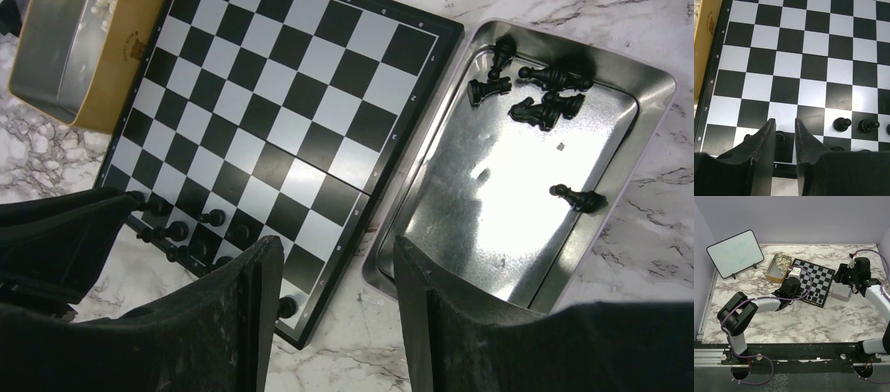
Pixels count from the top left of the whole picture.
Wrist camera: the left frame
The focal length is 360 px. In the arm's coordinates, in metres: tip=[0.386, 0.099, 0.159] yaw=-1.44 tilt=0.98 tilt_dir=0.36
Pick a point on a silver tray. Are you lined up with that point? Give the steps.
Silver tray: at (491, 229)
Where the gripper would land if lowered vertically: (399, 233)
Error right in the image ≈ 0.067 m
Error up in the image ≈ 0.002 m
Image right, in the arm's axes = (cos(yaw), sin(yaw)) = (cos(-1.44), sin(-1.44)) = (0.130, -0.991)
Image up, in the arm's axes = (-sin(yaw), cos(yaw)) = (0.991, 0.130)
Move = error right × image right + error up × image up = 0.067 × (0.130, -0.991) + 0.002 × (0.991, 0.130) = (0.011, -0.066) m
Target = tip + move = (0.386, 0.099) + (0.011, -0.066) = (0.397, 0.033) m
Distance to move = √(0.011² + (-0.066)²) = 0.067 m
Lined up (within 0.02 m)? 0.067 ≥ 0.02, so no
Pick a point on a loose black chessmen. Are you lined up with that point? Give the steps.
Loose black chessmen: at (540, 110)
Where the gripper would land if lowered vertically: (399, 233)
Error right in the image ≈ 0.101 m
Error up in the image ≈ 0.083 m
Image right, in the arm's axes = (cos(yaw), sin(yaw)) = (cos(-1.44), sin(-1.44)) = (0.130, -0.991)
Image up, in the arm's axes = (-sin(yaw), cos(yaw)) = (0.991, 0.130)
Move = error right × image right + error up × image up = 0.101 × (0.130, -0.991) + 0.083 × (0.991, 0.130) = (0.095, -0.089) m
Target = tip + move = (0.386, 0.099) + (0.095, -0.089) = (0.481, 0.010) m
Distance to move = √(0.095² + (-0.089)²) = 0.130 m
Lined up (within 0.02 m)? 0.130 ≥ 0.02, so no
